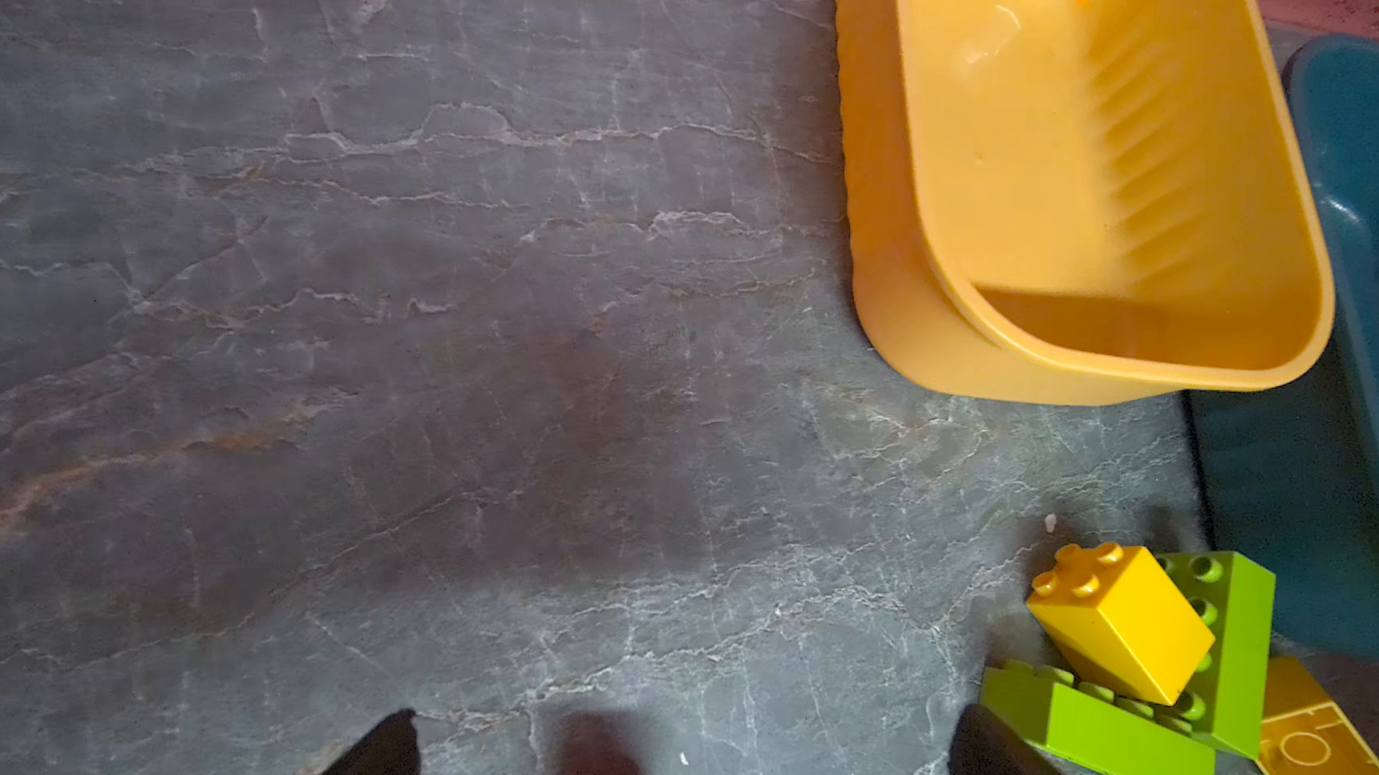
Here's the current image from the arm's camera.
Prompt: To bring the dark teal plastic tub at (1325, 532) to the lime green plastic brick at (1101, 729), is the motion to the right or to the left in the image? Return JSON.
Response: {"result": "left"}

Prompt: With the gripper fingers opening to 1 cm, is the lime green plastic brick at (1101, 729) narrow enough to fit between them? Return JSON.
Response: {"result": false}

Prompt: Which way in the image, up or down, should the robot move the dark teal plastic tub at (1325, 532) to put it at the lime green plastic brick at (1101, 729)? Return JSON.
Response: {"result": "down"}

